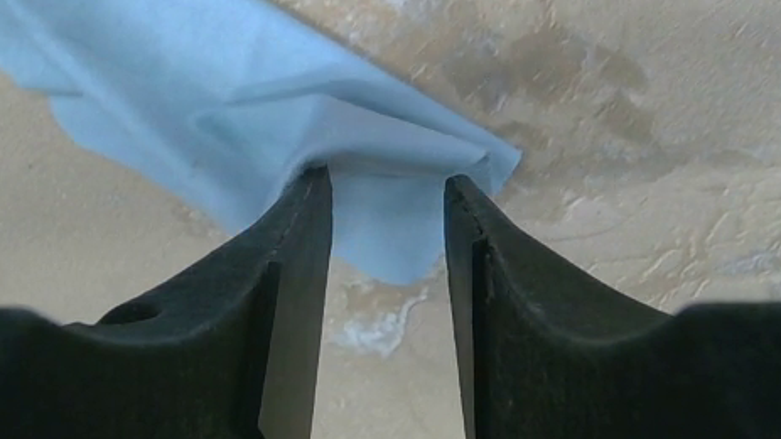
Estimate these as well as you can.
- how far is the light-blue cloth @ (172,71) off the gripper centerline, left or right? Measure in m.
- Left 0.055 m.
- how far forward along the tool axis is the light-blue cloth @ (172,71) relative to the finger tips
Measure in m.
- 0.033 m.
